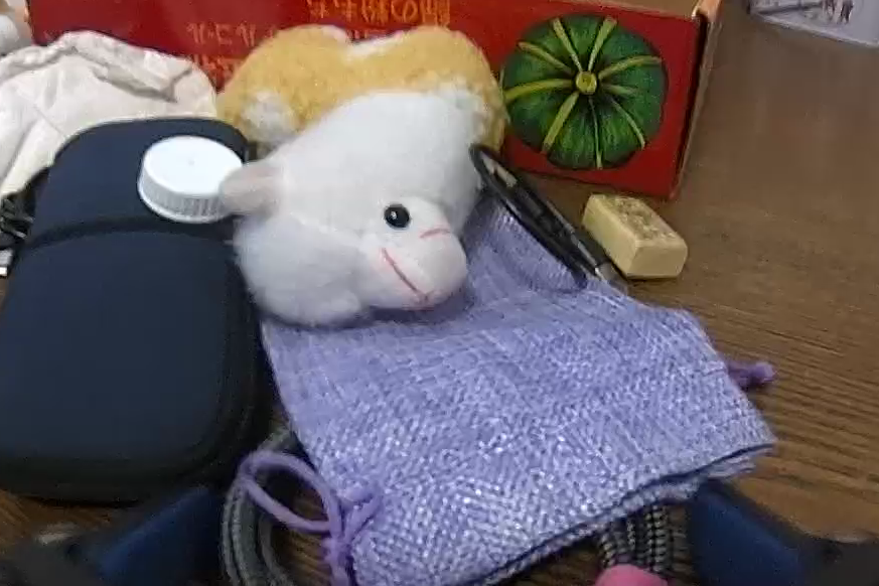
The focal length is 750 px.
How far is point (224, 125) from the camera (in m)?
0.238
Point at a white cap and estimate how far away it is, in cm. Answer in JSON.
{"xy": [189, 182], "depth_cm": 19.2}
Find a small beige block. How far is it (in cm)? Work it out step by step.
Location: (637, 233)
Opposite edges: (590, 195), (674, 279)
Apparent span = √((674 − 590)² + (279 − 195)²) = 119 px
Physical span ≈ 3.9 cm
Depth = focal length × physical span ÷ apparent span = 750 × 3.9 ÷ 119 = 24.6 cm
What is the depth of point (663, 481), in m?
0.135
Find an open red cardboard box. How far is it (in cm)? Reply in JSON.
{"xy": [409, 4], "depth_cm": 25.5}
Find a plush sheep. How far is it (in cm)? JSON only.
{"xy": [360, 202], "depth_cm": 18.5}
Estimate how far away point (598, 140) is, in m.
0.262
